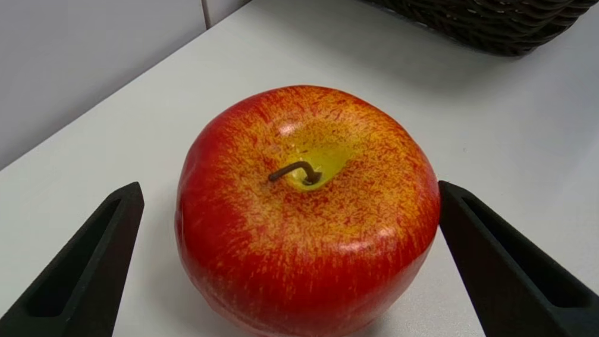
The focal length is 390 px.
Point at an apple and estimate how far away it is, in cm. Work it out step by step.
Location: (309, 197)
Edge pixels: (190, 149), (413, 277)
Apparent size = sqrt((413 - 190)**2 + (277 - 149)**2) = 257 px
True size ~ 7.1 cm
Distance from the camera = focal length * true size / apparent size = 390 * 7.1 / 257 = 10.8 cm
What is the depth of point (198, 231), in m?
0.102
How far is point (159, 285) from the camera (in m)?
0.168
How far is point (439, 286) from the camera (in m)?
0.159
